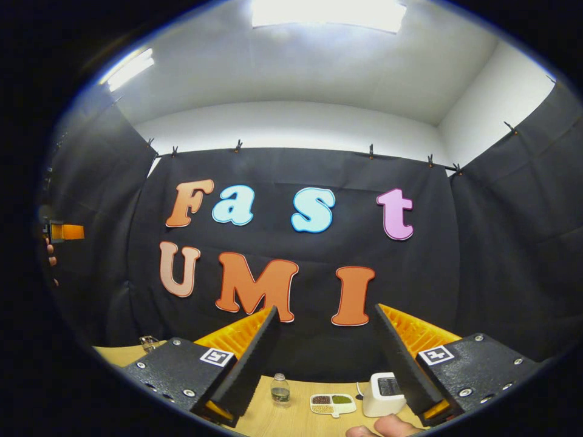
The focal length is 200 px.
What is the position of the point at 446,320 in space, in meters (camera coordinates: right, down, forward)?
(0.683, 0.539, 0.559)

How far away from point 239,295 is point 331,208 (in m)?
0.571

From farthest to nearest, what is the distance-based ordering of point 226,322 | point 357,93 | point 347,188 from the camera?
1. point 357,93
2. point 347,188
3. point 226,322

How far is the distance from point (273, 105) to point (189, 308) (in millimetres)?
2218

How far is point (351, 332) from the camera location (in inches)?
25.47

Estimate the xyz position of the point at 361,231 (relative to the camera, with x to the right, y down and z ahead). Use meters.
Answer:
(0.291, 0.062, 0.773)

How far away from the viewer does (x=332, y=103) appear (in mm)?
1858

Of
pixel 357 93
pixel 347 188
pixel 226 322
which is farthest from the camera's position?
pixel 357 93

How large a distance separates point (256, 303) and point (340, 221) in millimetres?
520

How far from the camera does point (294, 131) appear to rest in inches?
66.32

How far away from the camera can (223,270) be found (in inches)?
30.00

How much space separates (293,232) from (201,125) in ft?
6.346

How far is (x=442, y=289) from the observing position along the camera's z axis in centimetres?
62.7

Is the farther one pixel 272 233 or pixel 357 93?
pixel 357 93

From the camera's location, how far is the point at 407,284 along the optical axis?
0.672 metres

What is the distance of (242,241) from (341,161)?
2.102 ft

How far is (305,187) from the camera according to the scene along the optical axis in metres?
0.875

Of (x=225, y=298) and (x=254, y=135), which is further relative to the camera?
(x=254, y=135)

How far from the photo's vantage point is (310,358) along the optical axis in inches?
24.75

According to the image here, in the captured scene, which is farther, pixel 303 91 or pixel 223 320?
pixel 303 91

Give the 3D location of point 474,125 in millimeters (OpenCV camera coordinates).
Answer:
(1681, -1074, 1018)

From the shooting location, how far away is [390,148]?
1582 millimetres

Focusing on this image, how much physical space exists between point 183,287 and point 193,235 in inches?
11.02
